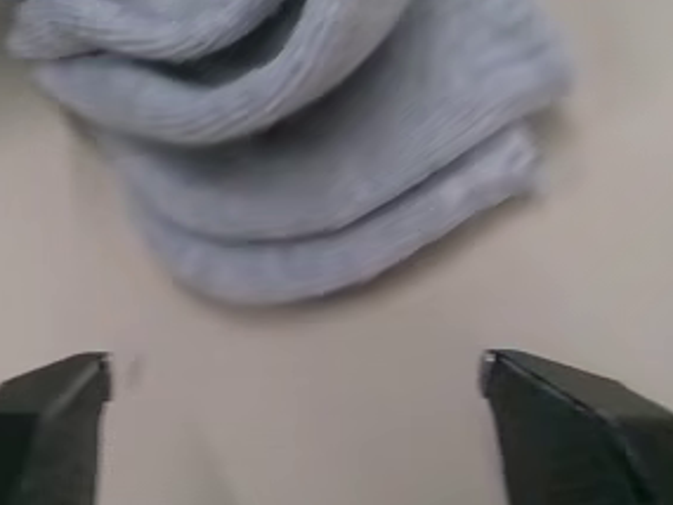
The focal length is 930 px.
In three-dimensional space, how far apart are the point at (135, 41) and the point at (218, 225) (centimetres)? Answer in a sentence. I get 3.4 cm.
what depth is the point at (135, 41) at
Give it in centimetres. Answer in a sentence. I'd estimate 15.1 cm.
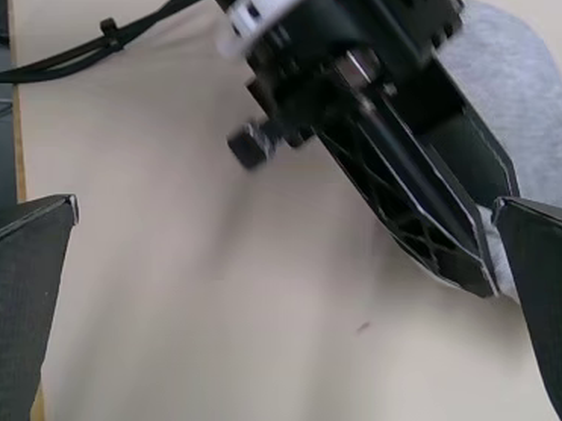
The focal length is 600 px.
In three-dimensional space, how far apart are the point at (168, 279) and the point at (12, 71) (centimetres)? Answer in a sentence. I get 15.1 cm.
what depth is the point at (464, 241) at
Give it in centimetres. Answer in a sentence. I'd estimate 15.9 cm.
